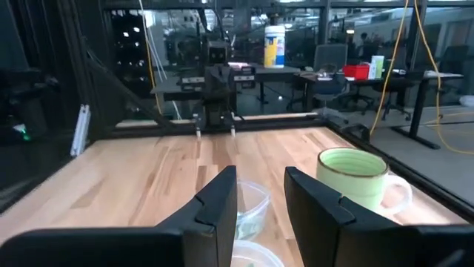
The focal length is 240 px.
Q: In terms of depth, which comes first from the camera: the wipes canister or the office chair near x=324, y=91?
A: The wipes canister.
